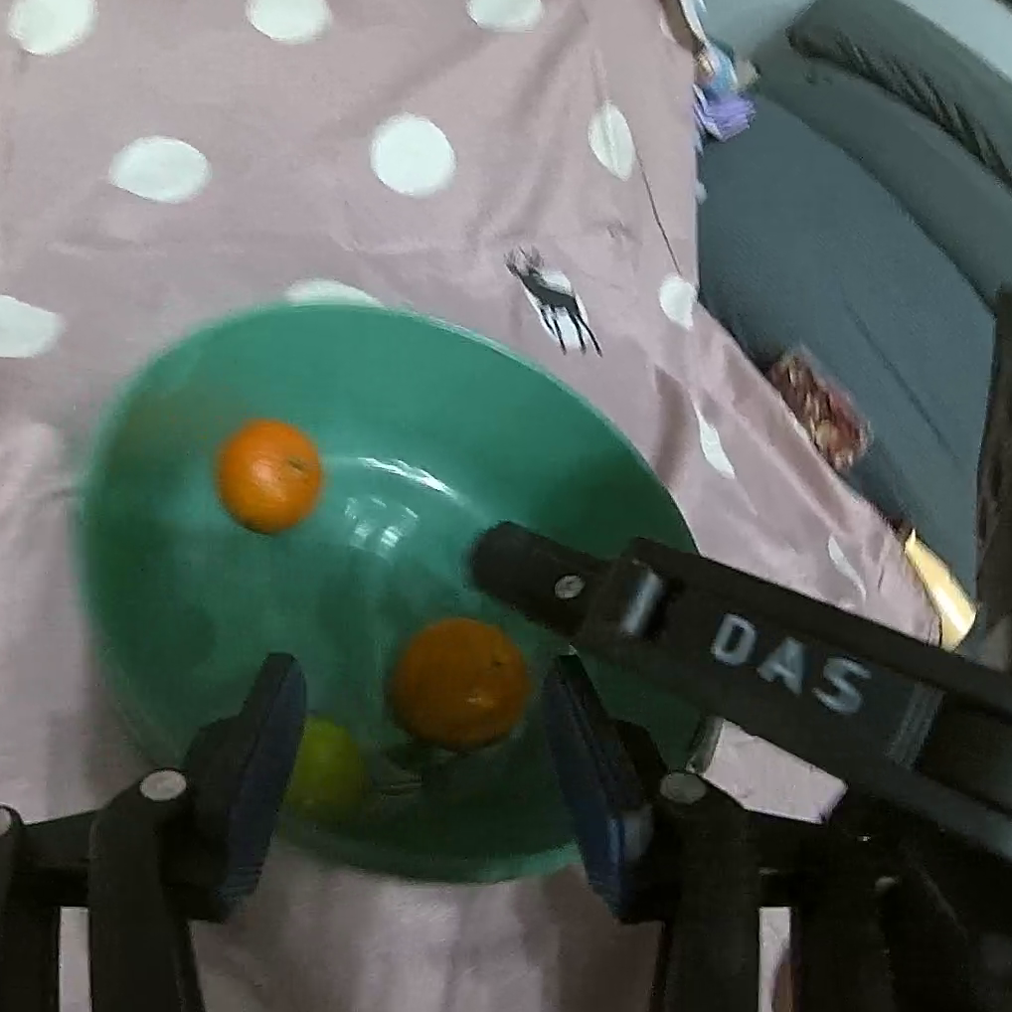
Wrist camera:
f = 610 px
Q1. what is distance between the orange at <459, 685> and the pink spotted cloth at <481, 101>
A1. 46.1 cm

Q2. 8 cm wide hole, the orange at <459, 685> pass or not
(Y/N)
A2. Y

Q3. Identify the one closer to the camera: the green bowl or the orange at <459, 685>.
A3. the orange

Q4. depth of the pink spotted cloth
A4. 41.9 cm

